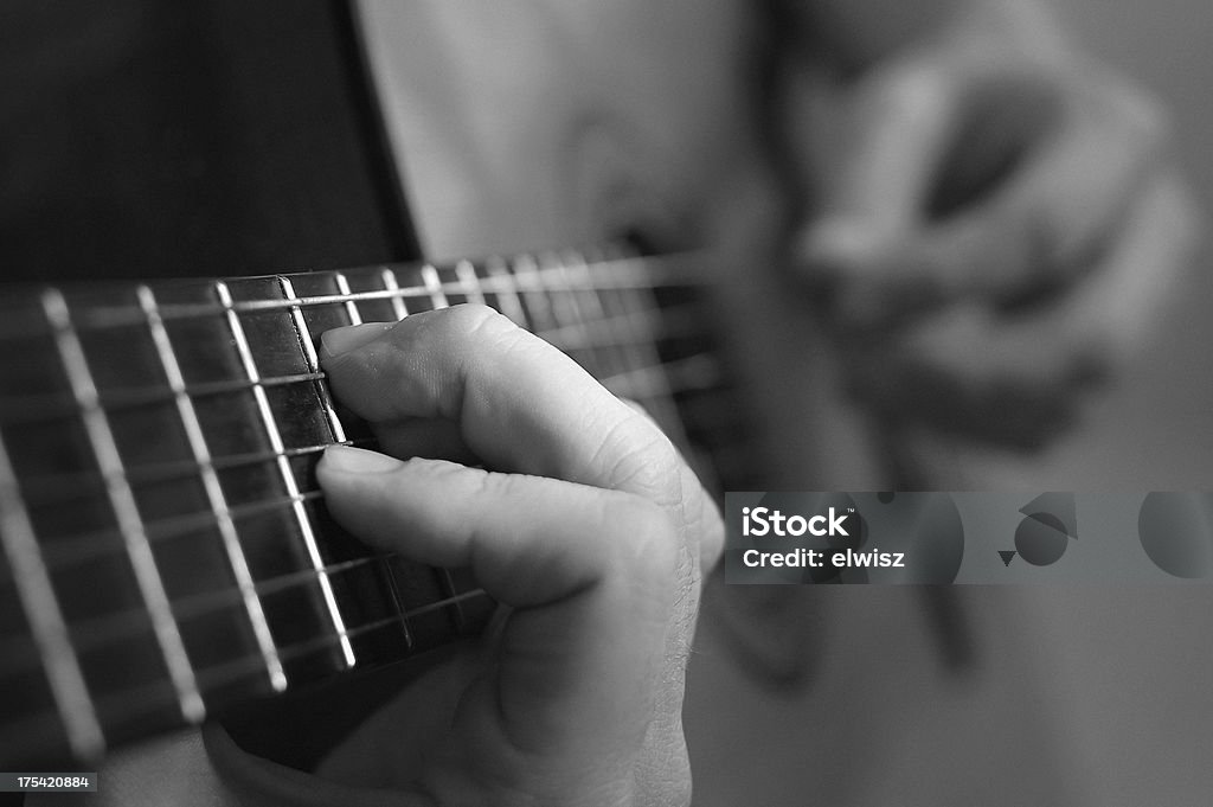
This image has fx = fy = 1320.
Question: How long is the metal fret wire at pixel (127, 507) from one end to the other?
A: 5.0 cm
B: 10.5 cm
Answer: A

